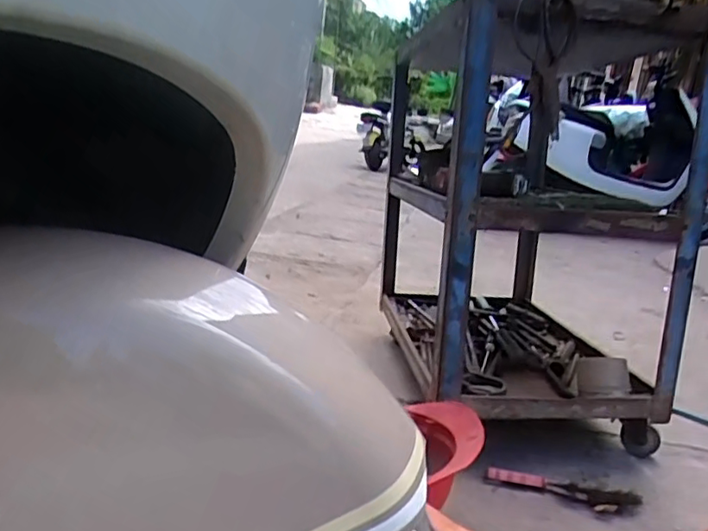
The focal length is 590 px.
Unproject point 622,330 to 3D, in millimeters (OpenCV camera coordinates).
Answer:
(833, 201, 1798)

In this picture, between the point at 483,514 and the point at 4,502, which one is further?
the point at 483,514

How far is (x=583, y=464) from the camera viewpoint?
3.330 ft

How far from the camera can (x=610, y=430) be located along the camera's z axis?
1108 mm

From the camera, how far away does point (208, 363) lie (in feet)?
0.885

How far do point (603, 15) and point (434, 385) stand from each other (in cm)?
63.4

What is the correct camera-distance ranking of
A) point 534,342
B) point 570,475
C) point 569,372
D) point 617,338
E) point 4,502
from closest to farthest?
point 4,502, point 570,475, point 569,372, point 534,342, point 617,338

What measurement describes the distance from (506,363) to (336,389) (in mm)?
930

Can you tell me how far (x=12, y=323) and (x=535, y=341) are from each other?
1207mm

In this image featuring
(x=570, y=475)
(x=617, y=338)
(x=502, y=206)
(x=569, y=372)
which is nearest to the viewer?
(x=502, y=206)

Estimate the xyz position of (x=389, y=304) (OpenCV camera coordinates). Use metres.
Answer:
(0.089, 0.095, 1.447)

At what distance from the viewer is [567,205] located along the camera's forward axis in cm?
91.0

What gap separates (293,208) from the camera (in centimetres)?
285.8

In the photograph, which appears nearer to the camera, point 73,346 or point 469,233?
point 73,346

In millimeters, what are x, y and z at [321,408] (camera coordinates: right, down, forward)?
(-15, 68, 281)

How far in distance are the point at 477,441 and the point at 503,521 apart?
220 mm

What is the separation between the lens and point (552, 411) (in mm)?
936

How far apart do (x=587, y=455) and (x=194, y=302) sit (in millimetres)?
964

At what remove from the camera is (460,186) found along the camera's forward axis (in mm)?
838

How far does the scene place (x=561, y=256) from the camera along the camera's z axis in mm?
2576

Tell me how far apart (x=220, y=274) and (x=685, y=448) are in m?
1.101

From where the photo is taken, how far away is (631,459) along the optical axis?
41.59 inches

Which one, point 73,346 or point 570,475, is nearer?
point 73,346
